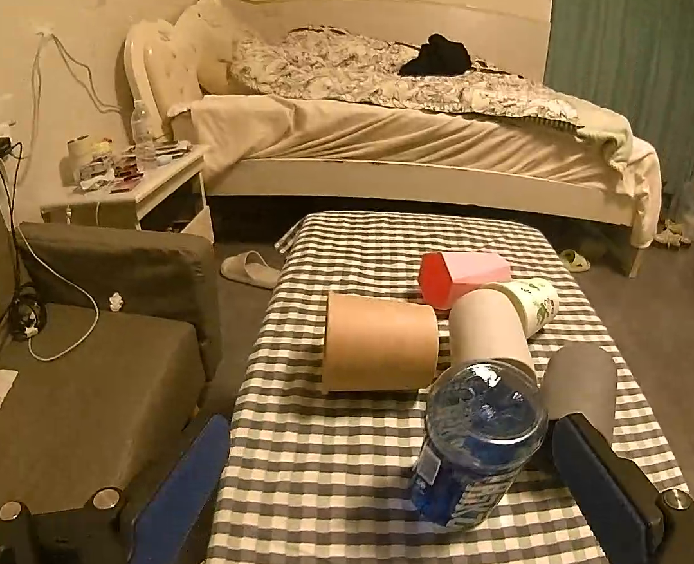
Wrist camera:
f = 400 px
how far away is the unmade bed at [404, 133] from the camera in this shot
(in centimeters) Number only.
=> 128.6
how far away is the bottle at [479, 441] from the camera in this shot
(in centimeters) Number only.
=> 18.2
how far away is pixel [613, 174] from the camera in this shot
(in centimeters) Number only.
=> 122.9
how far away is the grey cup at [585, 384] from the camera in this shot
(in centimeters) Number only.
=> 25.2
